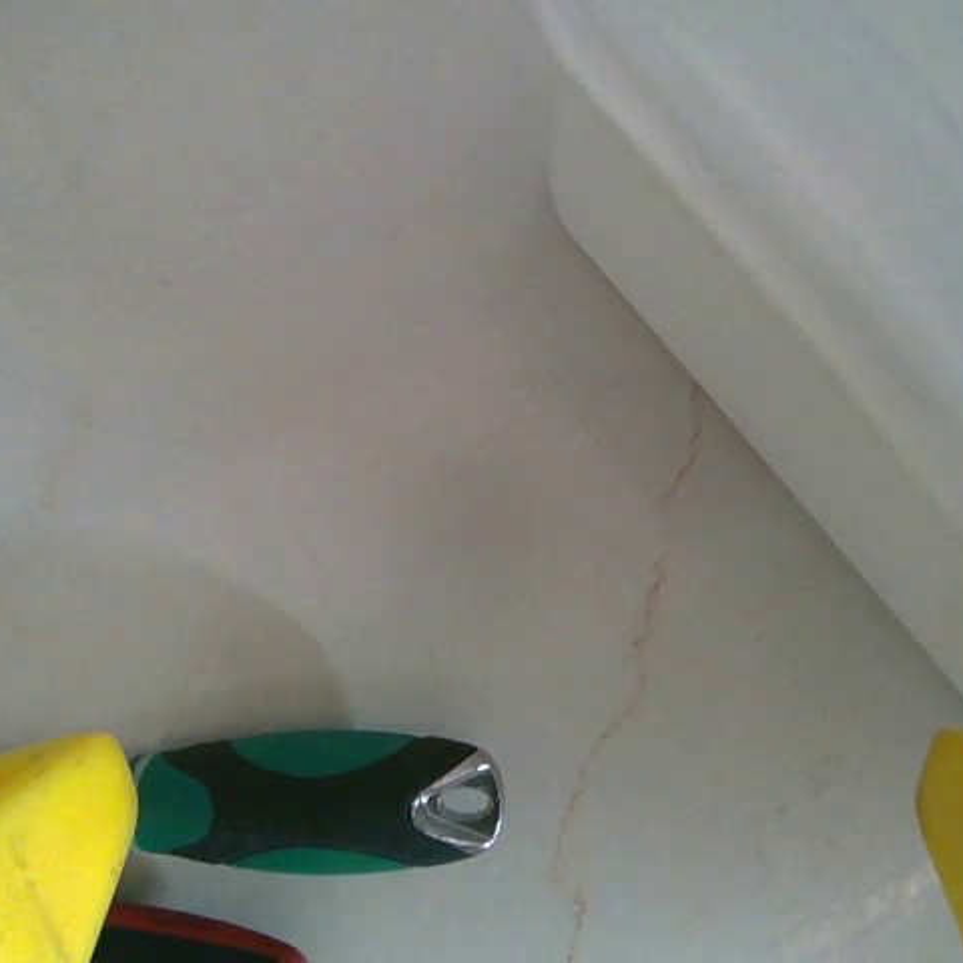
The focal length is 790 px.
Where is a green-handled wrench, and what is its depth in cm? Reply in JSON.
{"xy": [319, 801], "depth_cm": 13.1}
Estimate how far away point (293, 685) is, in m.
0.147
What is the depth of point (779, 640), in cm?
15.3
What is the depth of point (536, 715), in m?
0.150
